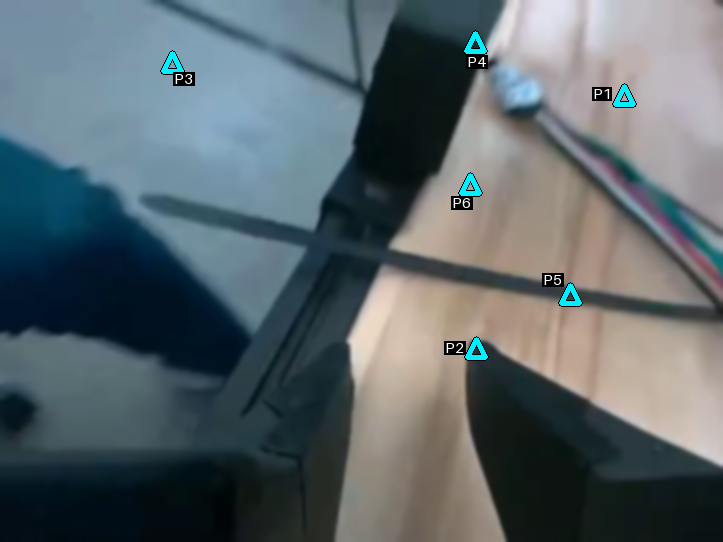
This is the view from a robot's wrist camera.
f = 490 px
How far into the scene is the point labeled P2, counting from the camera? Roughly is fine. The camera is 10 cm from the point labeled P2.
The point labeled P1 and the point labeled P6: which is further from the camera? The point labeled P1 is more distant.
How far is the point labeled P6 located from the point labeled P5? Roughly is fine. Approximately 5 cm.
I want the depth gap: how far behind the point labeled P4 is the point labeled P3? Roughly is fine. 108 cm.
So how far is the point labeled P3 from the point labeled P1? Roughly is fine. The distance is about 120 cm.
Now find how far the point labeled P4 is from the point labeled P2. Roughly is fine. They're about 7 cm apart.
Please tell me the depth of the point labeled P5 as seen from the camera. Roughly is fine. The point labeled P5 sits about 15 cm away.
